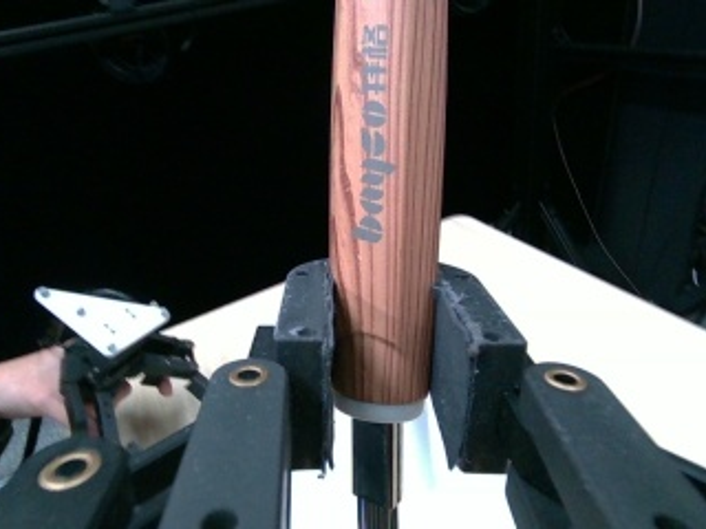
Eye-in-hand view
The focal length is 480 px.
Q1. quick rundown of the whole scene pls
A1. Black gripper jaws are holding an upright wood-grain handle with grey lettering over a pale tabletop. On the left, a person's hand is on another black device with a white triangular plate on it. The background is mostly dark.

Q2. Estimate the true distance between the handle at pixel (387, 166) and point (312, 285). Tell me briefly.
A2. That's roughly 2.7 cm.

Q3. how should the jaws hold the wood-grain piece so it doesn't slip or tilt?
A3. Firm, even squeeze from both sides

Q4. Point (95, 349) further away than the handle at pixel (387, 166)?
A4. Yes

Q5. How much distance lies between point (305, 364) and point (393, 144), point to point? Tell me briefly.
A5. 4.2 cm or so.

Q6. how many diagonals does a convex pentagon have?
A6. A convex pentagon has five diagonals.

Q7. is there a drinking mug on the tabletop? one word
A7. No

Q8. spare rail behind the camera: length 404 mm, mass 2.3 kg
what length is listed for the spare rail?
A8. 404 mm

